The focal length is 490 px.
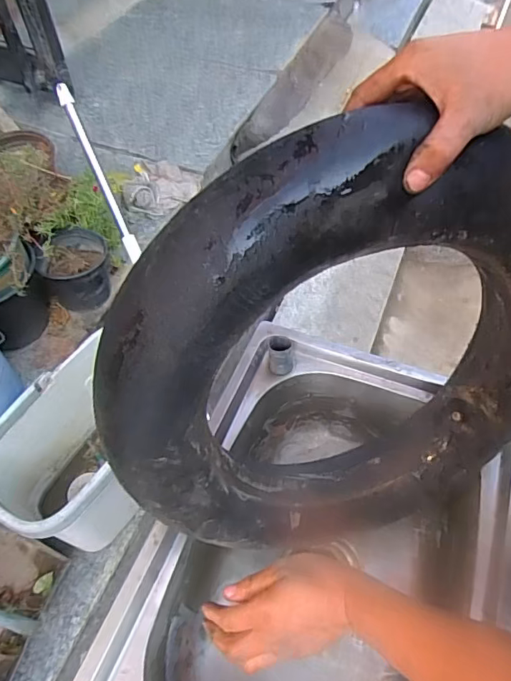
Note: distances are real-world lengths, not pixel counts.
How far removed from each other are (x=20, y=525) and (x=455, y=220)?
2.509ft

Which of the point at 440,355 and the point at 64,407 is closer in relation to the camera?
the point at 64,407

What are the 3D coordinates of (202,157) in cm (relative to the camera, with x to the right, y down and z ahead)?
(-15.7, -54.0, 143.1)

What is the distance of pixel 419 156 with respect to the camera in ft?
0.984

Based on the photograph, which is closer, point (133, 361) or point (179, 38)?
point (133, 361)

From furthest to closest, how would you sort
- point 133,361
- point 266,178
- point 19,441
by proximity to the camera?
point 19,441 → point 133,361 → point 266,178

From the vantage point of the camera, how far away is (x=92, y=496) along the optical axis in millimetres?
805

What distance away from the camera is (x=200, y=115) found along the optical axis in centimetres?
153.1

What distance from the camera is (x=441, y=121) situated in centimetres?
29.6

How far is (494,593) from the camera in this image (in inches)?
19.98

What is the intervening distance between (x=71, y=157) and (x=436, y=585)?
4.536 ft

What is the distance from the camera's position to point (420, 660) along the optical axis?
34.0 cm

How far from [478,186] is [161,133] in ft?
4.394

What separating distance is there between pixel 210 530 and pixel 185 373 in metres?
0.210

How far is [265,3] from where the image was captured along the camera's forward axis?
2.011 m

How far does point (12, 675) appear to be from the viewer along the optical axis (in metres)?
0.846

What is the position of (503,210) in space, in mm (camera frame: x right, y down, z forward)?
(174, -91, 342)

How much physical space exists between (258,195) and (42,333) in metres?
0.924

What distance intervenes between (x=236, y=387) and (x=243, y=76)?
1399 mm

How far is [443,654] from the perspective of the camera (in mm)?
330

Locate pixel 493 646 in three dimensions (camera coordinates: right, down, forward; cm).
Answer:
(15.9, 20.4, 32.4)

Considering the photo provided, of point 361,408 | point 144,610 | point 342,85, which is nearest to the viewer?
point 144,610

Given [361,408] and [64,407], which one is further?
[64,407]
